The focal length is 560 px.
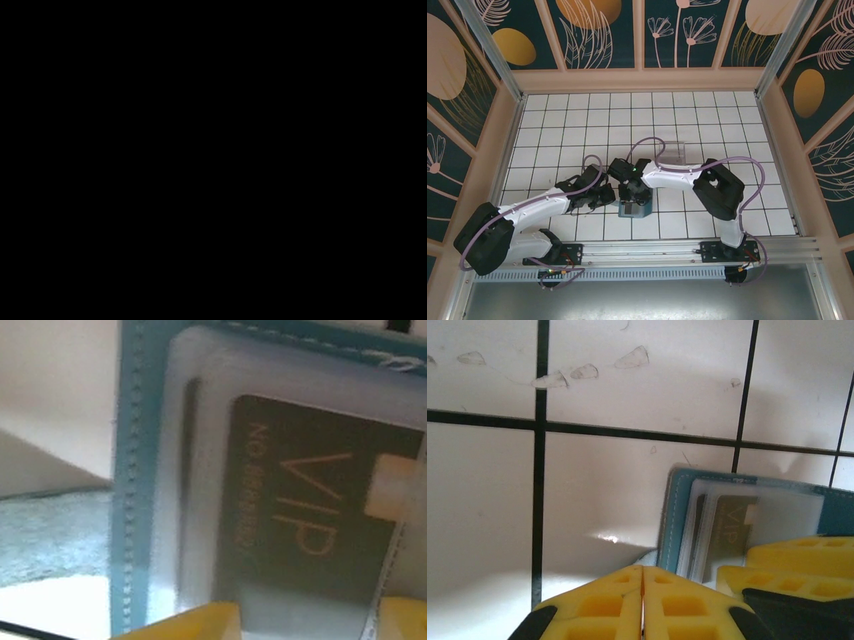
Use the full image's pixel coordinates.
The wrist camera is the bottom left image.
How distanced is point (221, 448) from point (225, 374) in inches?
0.46

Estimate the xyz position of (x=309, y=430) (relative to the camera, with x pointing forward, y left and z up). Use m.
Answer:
(0.079, -0.014, 0.007)

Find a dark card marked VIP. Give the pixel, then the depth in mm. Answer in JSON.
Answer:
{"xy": [306, 511], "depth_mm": 85}

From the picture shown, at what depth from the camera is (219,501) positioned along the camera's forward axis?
9.0cm

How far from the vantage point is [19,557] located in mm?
116

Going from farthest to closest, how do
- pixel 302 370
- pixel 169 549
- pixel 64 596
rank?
pixel 64 596, pixel 169 549, pixel 302 370

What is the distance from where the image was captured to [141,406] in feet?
0.310

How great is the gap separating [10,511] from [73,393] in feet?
0.090

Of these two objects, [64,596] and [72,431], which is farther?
[64,596]

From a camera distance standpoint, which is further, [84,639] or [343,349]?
[84,639]

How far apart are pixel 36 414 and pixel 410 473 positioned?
0.069 m

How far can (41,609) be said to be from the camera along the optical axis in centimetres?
13.7

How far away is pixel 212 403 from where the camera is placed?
8.2 centimetres

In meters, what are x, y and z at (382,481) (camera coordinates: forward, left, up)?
(0.079, -0.024, 0.000)

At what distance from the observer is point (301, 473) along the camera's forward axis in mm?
82

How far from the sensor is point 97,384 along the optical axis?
0.331 ft

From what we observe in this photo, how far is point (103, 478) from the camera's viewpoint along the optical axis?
0.365 ft

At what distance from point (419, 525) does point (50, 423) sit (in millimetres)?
69
